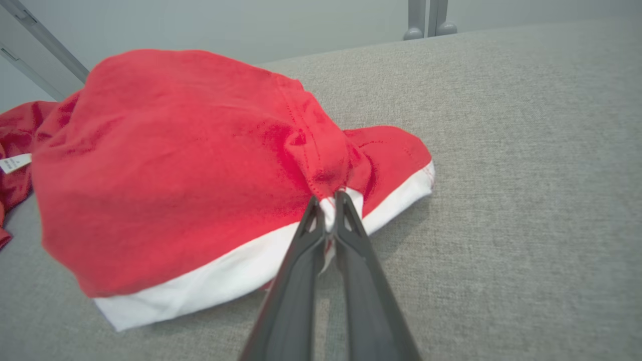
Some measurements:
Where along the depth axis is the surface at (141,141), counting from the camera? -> Estimated at 0.106 m.
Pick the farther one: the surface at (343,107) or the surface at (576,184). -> The surface at (343,107) is further.
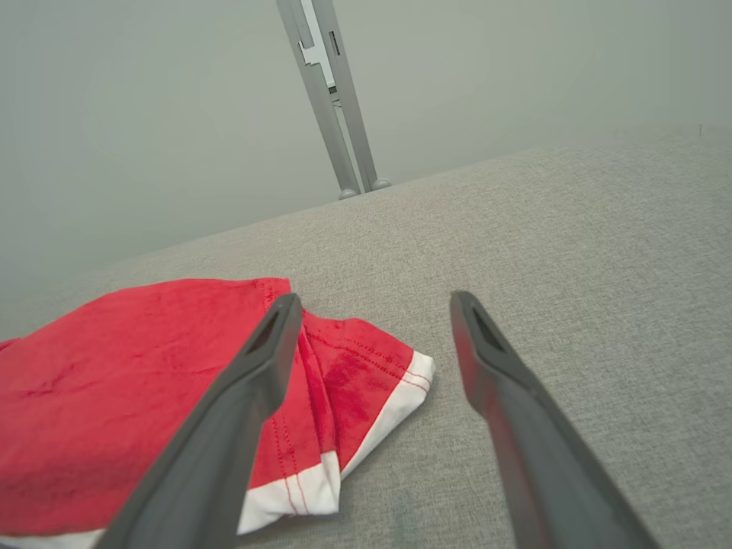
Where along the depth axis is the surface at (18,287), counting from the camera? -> Estimated at 0.836 m.
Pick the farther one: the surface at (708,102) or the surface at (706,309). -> The surface at (708,102) is further.
